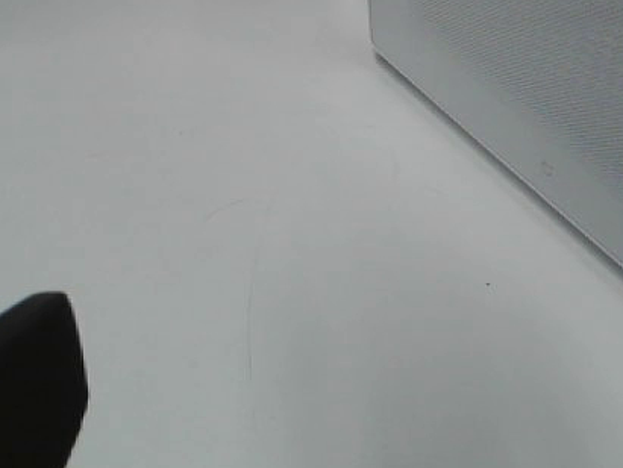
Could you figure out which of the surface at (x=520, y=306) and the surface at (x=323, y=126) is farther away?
surface at (x=323, y=126)

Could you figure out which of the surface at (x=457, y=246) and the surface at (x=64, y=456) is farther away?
surface at (x=457, y=246)

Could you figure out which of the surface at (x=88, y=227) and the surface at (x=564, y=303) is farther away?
surface at (x=88, y=227)

